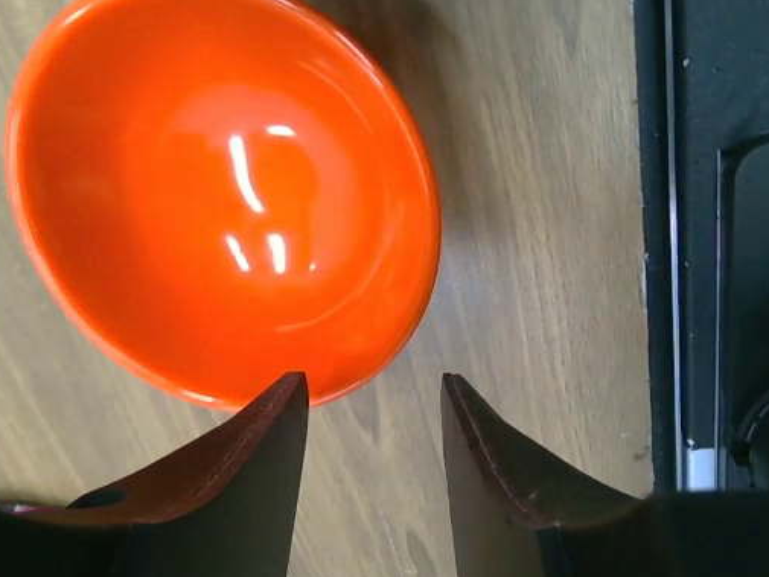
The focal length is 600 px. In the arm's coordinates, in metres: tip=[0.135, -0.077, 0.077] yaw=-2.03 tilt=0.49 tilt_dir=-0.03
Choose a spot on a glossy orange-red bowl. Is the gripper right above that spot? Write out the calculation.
Glossy orange-red bowl: pixel (223, 191)
Where the gripper would land: (384, 362)
Offset right in the picture ≈ -0.058 m
Offset up in the picture ≈ 0.037 m
Picture right, in the arm's axes = (cos(yaw), sin(yaw)) = (cos(-2.03), sin(-2.03)) = (-0.443, -0.896)
Picture up, in the arm's axes = (-sin(yaw), cos(yaw)) = (0.896, -0.443)
Move = offset right * picture right + offset up * picture up = -0.058 * (-0.443, -0.896) + 0.037 * (0.896, -0.443) = (0.059, 0.036) m
Goal = tip + move = (0.135, -0.077) + (0.059, 0.036) = (0.194, -0.041) m
Distance to move = sqrt(0.059^2 + 0.036^2) = 0.069 m
Lined up (within 0.02 m)? 0.069 >= 0.02, so no
